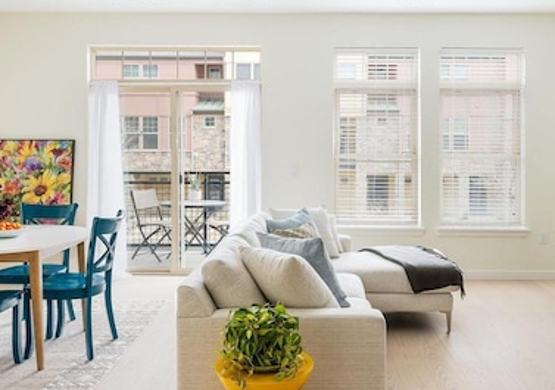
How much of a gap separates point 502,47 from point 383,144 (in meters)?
1.58

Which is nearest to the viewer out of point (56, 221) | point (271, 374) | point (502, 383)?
point (271, 374)

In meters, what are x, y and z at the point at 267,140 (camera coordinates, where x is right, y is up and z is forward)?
(-0.10, 0.57, 5.99)

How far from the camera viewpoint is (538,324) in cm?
420

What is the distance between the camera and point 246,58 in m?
6.10

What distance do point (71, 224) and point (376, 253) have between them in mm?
2611

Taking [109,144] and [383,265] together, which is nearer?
[383,265]

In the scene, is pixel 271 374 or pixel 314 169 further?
pixel 314 169

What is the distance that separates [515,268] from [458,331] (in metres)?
2.12

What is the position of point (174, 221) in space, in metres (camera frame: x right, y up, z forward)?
(-1.11, -0.29, 6.25)

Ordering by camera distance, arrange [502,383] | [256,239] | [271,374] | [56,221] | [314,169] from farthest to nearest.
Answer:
[314,169] > [56,221] > [256,239] > [502,383] > [271,374]

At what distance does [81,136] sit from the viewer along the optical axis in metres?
6.15

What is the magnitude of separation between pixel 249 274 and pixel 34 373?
5.13ft

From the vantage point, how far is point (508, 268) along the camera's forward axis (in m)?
5.80

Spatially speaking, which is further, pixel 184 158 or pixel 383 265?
pixel 184 158

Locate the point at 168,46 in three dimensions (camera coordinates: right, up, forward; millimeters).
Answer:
(-1132, 1559, 6099)

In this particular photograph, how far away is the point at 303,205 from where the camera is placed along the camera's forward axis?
5.99 metres

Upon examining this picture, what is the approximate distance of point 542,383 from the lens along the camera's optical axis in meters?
3.05

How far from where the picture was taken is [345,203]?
6020 mm

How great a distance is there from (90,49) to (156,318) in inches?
125

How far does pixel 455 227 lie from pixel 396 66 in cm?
181

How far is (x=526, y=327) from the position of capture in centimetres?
412

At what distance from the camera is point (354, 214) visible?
19.7ft
